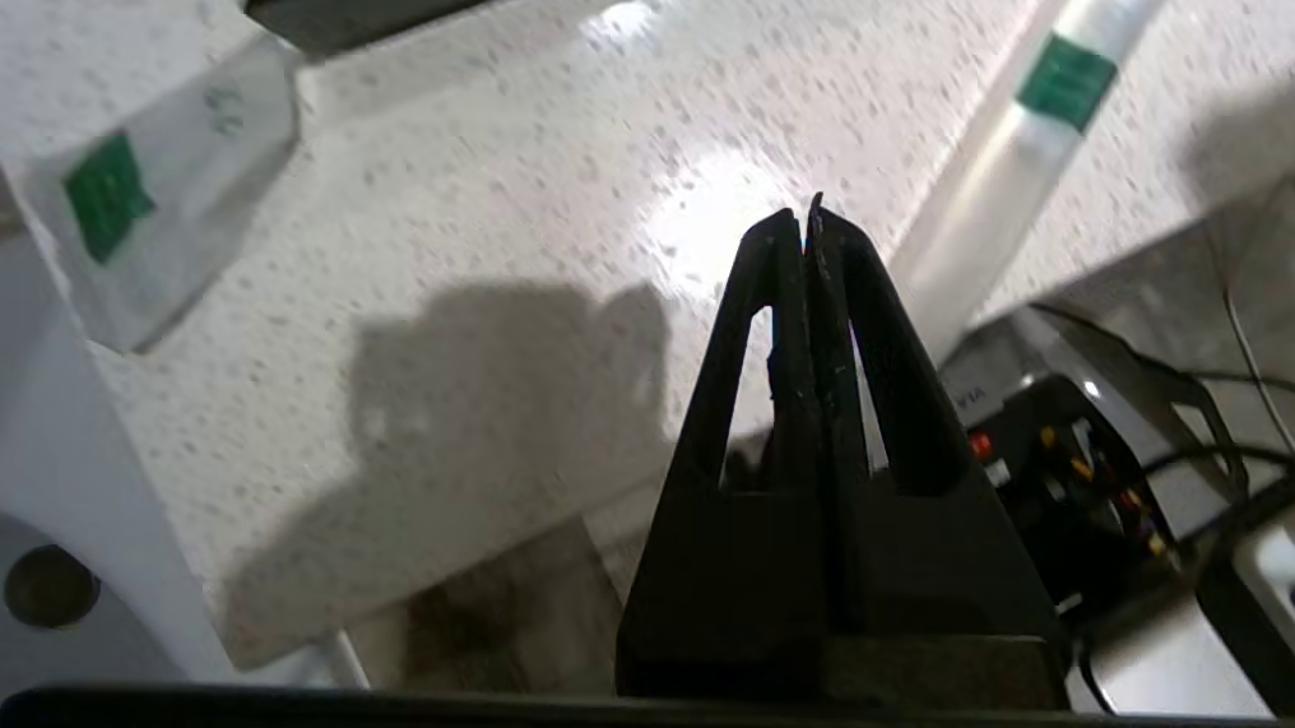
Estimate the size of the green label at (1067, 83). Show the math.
True size ≈ 2.7 cm
Edges: (1050, 116), (1086, 49)
Size in pixels = sqrt((1086 - 1050)^2 + (116 - 49)^2) = 76 px
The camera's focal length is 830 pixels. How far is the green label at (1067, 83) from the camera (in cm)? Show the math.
Distance = focal length * true size / size in pixels = 830 * 2.7 / 76 = 29.5 cm
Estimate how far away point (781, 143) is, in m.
0.280
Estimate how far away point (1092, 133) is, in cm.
29.5
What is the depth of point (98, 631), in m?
0.780
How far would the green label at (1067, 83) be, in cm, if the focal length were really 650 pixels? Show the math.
Distance = focal length * true size / size in pixels = 650 * 2.7 / 76 = 23.1 cm
